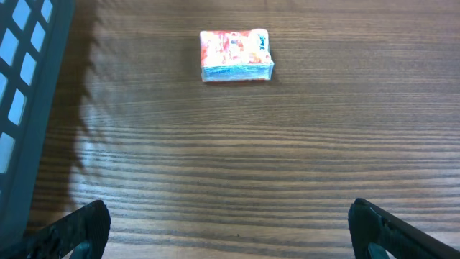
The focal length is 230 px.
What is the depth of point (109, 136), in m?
0.224
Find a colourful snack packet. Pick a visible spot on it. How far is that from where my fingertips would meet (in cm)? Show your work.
Where the fingertips would meet: pixel (229, 212), depth ≈ 9.5 cm
Colourful snack packet: pixel (237, 60), depth ≈ 23.5 cm
Ahead = object depth - fingertip depth = 23.5 - 9.5 = 14.0 cm
Right of the fingertips ≈ 0.7 cm
Down from the fingertips ≈ -10.3 cm
Distance = sqrt(ahead^2 + right^2 + down^2) = sqrt(14.0^2 + 0.7^2 + (-10.3)^2) = 17.4 cm
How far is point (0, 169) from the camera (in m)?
0.161
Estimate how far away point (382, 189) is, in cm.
21.2
